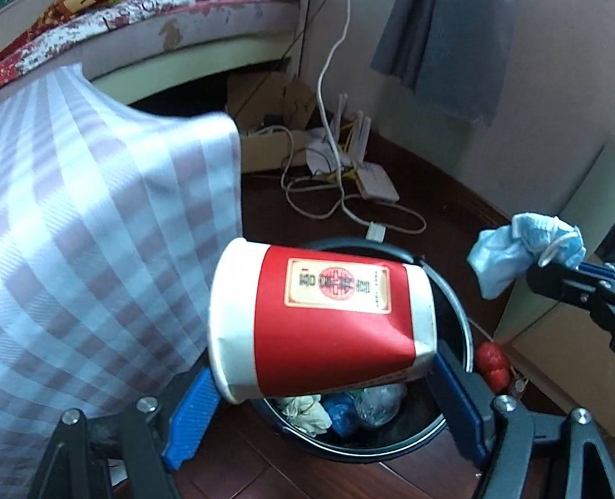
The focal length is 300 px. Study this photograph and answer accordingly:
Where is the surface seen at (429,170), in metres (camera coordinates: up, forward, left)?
(0.237, 0.790, -0.353)

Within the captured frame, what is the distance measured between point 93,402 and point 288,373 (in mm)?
152

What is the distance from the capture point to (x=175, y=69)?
0.583m

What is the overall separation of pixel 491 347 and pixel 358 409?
0.345 m

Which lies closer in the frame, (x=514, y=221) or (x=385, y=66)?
(x=514, y=221)

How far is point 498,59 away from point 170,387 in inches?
25.11

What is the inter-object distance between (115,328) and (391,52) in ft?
2.223

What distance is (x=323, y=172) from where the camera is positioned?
0.775m

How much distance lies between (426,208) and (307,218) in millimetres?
338

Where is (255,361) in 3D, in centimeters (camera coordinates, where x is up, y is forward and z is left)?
(-3.7, 9.3, 1.8)

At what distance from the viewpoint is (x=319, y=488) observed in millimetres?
344

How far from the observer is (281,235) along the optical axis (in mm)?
663

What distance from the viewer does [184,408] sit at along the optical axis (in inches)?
2.82

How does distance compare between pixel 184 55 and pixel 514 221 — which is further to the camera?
pixel 184 55

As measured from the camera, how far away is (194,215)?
13.9 centimetres

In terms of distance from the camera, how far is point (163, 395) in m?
0.076

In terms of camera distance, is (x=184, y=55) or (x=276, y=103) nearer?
(x=184, y=55)

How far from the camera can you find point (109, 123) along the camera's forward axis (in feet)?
0.383

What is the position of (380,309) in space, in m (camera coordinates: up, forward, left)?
(-0.022, 0.102, -0.026)

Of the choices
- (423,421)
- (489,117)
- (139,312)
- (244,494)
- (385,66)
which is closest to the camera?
(139,312)

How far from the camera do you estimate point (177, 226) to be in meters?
0.134

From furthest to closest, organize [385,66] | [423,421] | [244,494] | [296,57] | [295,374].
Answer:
[296,57], [385,66], [244,494], [423,421], [295,374]

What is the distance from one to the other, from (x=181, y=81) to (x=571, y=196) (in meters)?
1.040
